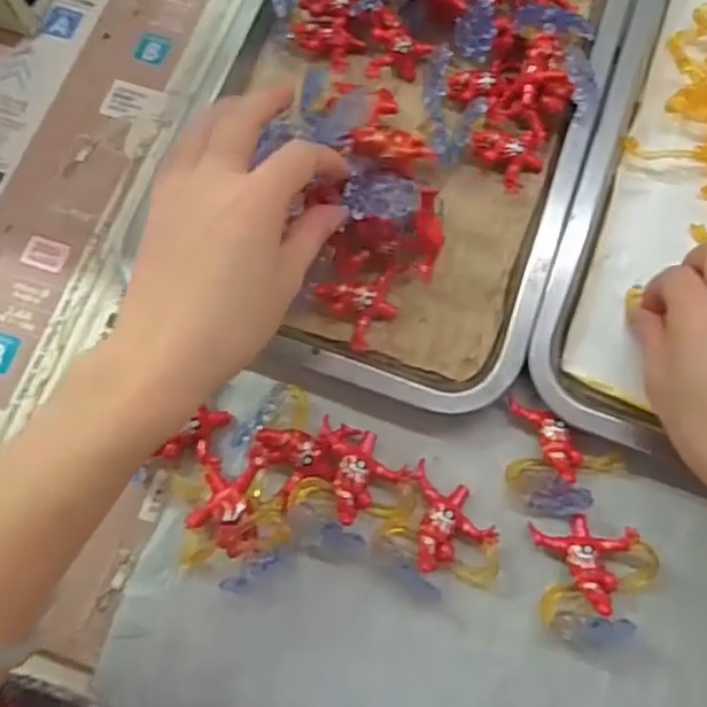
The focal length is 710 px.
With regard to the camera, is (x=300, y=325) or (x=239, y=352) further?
(x=300, y=325)

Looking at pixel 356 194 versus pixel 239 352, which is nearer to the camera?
pixel 239 352

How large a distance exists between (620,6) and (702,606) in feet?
1.038

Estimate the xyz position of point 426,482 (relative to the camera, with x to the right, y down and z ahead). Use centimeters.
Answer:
(3.7, 5.9, 35.5)

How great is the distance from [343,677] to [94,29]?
38.0 centimetres

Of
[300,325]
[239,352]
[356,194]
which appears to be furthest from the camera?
[300,325]

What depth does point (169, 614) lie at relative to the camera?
1.191 ft

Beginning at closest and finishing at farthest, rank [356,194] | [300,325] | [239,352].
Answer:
1. [239,352]
2. [356,194]
3. [300,325]

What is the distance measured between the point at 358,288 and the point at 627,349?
5.57 inches

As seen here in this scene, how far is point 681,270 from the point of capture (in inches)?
12.89

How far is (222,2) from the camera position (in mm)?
414

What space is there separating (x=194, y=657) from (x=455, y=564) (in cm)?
12.5

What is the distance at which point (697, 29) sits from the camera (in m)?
0.373

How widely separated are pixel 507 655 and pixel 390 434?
0.111 metres

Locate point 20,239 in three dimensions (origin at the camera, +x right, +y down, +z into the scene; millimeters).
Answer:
(-179, -66, 401)

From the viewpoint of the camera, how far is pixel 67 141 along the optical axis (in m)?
0.407

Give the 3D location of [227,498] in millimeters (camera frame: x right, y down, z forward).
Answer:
(-55, 62, 349)

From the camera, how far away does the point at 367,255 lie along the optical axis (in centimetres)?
36.2

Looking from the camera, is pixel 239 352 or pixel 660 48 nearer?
pixel 239 352

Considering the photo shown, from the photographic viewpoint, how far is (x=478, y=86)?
0.376 m

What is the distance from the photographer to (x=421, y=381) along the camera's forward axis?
14.28 inches

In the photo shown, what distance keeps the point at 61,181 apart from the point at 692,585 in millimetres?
385

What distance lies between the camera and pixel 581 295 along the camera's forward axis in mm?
363
